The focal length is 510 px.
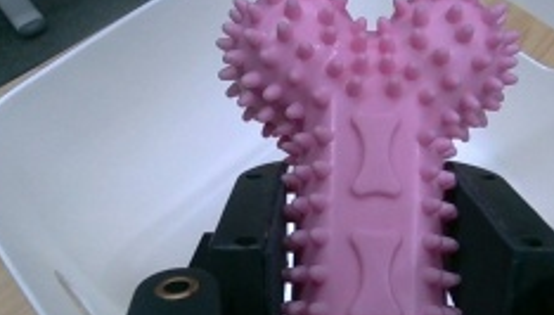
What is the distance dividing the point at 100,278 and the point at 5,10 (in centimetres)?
126.3

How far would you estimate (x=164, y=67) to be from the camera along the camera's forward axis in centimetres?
25.1

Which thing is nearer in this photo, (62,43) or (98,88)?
(98,88)

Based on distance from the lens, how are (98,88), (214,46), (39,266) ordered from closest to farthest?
1. (39,266)
2. (98,88)
3. (214,46)

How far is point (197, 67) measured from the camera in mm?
266

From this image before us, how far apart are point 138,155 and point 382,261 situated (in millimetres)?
215

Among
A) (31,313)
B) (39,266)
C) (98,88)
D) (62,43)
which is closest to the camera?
(39,266)

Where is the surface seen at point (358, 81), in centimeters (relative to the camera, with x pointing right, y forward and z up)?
(1.4, 8.5, 1.3)

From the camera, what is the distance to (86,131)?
23.9cm

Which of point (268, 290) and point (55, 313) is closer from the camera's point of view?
point (268, 290)

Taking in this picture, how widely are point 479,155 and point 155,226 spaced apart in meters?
0.215

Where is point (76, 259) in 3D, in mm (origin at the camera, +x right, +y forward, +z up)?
(-98, 258, -50)

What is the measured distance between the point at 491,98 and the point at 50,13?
1.469 m

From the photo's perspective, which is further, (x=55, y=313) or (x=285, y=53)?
(x=55, y=313)

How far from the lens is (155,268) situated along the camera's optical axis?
0.308 m

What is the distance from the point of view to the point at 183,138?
29.1cm

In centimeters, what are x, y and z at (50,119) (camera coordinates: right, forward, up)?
(-9.4, 22.1, 1.6)

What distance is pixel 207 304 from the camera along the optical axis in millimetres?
66

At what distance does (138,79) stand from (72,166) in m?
0.051

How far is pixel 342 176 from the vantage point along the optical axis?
83 mm

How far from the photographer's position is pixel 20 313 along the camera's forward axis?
306 millimetres

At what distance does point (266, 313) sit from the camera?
76mm

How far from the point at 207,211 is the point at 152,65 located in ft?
0.370
